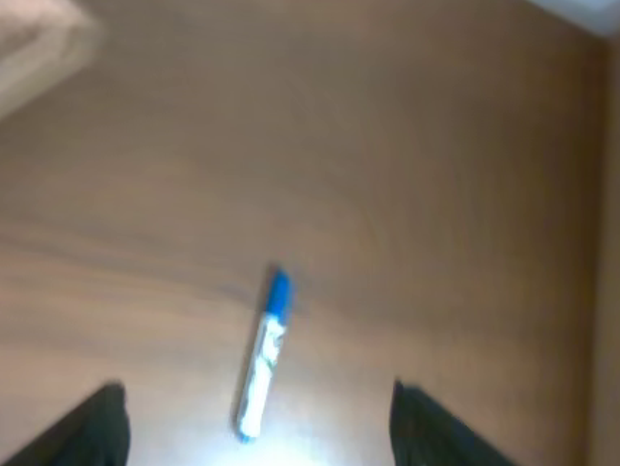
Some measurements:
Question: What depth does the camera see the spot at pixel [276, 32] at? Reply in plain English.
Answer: Somewhere near 43.0 centimetres.

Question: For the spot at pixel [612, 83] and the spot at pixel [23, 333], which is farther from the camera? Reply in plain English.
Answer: That's the spot at pixel [612, 83].

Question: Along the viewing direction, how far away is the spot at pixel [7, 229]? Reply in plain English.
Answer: 32.0 centimetres, roughly.

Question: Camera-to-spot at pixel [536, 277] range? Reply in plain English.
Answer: That's 54.0 centimetres.

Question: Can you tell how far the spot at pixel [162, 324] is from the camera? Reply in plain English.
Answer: The spot at pixel [162, 324] sits about 36.2 centimetres away.

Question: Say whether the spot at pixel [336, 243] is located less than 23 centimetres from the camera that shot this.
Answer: No

